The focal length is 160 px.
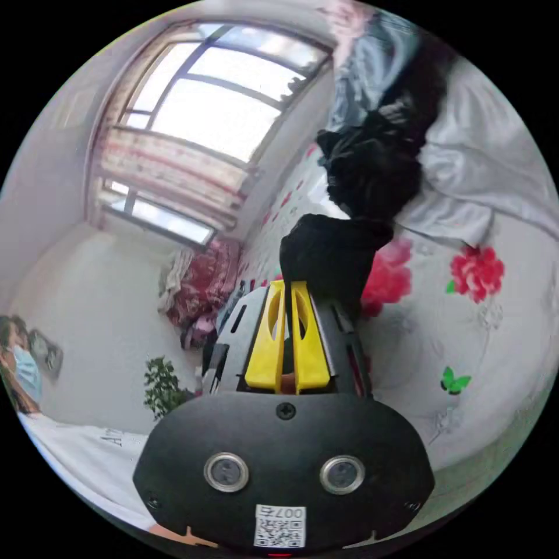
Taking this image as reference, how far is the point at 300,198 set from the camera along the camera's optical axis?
79.7 cm

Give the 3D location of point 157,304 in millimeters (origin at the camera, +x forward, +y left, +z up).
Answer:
(1338, 1216, -182)

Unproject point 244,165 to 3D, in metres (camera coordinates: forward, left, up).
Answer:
(1.303, 0.352, 1.151)

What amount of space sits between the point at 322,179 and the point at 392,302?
2.200ft

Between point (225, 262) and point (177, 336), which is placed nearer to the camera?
point (177, 336)

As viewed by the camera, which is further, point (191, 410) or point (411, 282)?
point (411, 282)

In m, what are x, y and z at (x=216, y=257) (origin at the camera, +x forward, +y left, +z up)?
(1.596, 0.660, 0.295)

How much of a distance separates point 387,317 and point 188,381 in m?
1.517

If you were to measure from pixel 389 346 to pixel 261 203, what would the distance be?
1725 mm

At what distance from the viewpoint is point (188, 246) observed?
1.459m

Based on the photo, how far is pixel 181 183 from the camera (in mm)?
1293

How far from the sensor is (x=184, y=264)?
1.327m

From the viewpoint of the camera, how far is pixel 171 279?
3.913 ft

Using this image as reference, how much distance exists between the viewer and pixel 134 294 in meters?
1.226

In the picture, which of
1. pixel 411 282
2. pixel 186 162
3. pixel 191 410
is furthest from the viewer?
pixel 186 162

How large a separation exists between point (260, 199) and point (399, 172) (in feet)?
5.210

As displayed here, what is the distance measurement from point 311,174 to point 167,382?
1.526 metres

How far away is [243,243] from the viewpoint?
188.2 cm

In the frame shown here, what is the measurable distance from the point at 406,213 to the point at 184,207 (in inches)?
76.09

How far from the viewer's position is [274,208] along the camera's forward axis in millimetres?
1277

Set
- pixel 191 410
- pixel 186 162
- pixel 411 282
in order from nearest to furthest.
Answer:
pixel 191 410 < pixel 411 282 < pixel 186 162

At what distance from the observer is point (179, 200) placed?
1408 millimetres

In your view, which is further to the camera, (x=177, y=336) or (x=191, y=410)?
(x=177, y=336)
